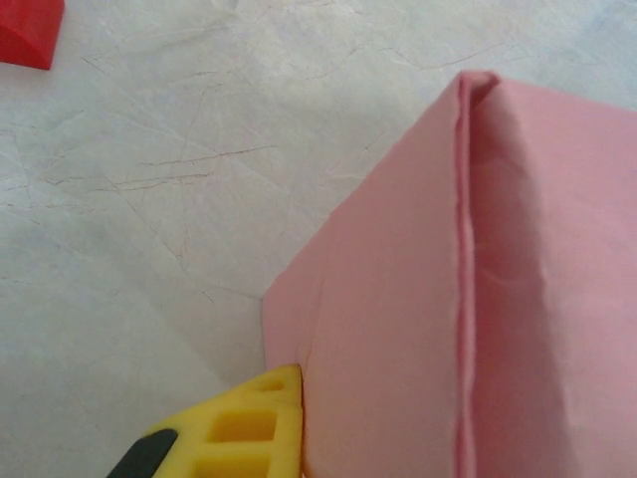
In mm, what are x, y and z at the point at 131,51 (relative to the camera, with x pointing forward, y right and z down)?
(144, -67, -70)

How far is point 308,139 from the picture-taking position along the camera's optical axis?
15.5cm

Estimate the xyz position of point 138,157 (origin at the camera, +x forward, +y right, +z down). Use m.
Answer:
(0.130, -0.058, -0.028)

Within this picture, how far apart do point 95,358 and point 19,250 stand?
3.7 centimetres

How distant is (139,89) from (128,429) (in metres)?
0.112

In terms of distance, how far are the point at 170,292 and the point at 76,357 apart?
0.029m

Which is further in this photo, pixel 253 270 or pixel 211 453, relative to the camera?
pixel 253 270

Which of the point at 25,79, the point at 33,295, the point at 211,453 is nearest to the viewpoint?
the point at 211,453

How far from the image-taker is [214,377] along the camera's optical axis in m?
0.113

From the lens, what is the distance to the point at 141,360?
10.9 centimetres

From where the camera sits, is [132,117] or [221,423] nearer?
[221,423]

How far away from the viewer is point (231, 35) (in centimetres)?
16.2

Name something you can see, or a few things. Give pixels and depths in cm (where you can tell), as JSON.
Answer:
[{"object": "paper box", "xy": [478, 300]}, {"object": "white worktop", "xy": [149, 198], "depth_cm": 12.6}, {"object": "small red block", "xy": [28, 30], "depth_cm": 12.2}]

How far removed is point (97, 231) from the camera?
4.62 inches

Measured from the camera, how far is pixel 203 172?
5.34 inches

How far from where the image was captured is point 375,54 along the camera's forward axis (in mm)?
188

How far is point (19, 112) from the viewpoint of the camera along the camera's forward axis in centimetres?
12.2

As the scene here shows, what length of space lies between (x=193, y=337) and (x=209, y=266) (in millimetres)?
22
